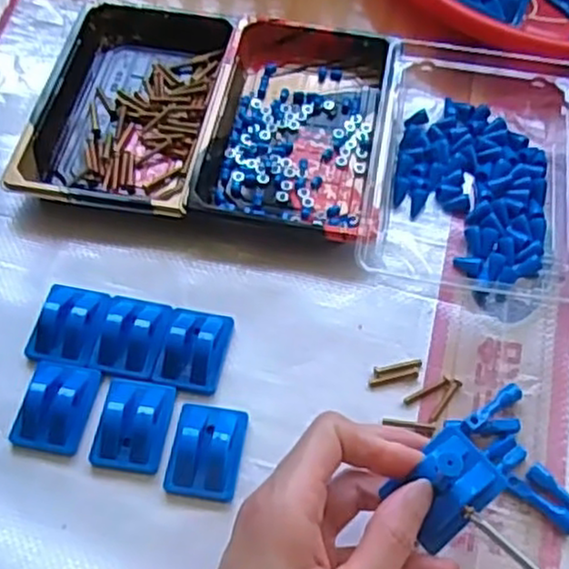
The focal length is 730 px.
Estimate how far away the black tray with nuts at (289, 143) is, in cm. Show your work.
Opposite edges: (316, 28), (274, 224)
Real size ≈ 12.4 cm
Size in the image = sqrt((316 - 274)^2 + (224 - 28)^2) = 200 px
Distance = focal length * real size / size in the image = 730 * 12.4 / 200 = 45.3 cm
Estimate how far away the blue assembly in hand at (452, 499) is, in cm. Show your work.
Opposite edges: (418, 544), (496, 467)
Real size ≈ 4.5 cm
Size in the image = sqrt((496 - 418)^2 + (544 - 467)^2) = 110 px
Distance = focal length * real size / size in the image = 730 * 4.5 / 110 = 29.9 cm
